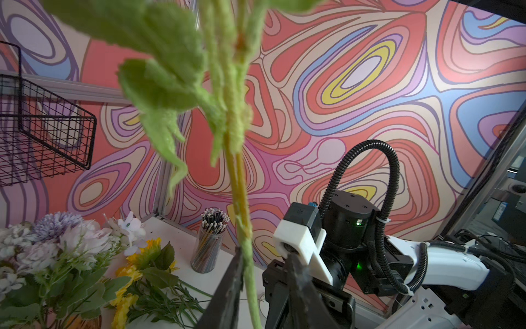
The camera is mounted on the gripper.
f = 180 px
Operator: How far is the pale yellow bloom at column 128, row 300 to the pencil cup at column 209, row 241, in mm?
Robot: Around 219 mm
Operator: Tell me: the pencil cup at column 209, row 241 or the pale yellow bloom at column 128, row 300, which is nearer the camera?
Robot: The pale yellow bloom
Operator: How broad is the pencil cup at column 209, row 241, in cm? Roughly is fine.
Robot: Around 8 cm
